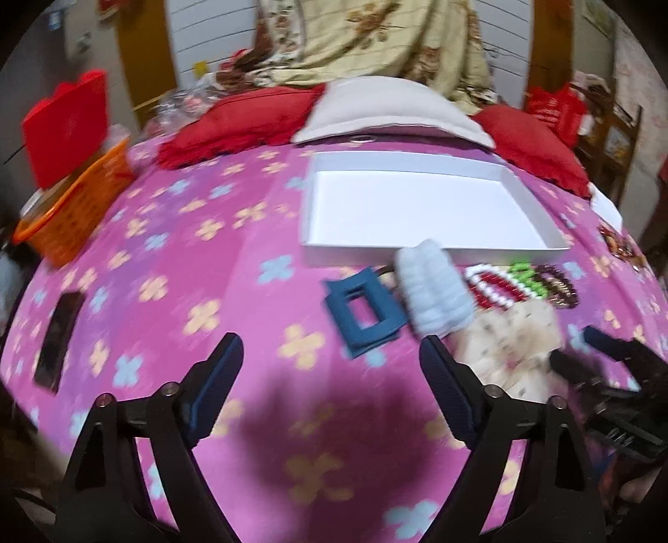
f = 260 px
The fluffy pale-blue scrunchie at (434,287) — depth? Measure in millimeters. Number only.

183

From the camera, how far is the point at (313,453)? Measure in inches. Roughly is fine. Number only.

6

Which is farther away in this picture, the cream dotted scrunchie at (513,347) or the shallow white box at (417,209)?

shallow white box

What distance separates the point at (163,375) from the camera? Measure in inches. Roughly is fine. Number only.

7

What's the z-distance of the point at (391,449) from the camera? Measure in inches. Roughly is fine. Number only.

6

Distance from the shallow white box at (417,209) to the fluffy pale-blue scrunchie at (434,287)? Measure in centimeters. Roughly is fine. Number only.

16

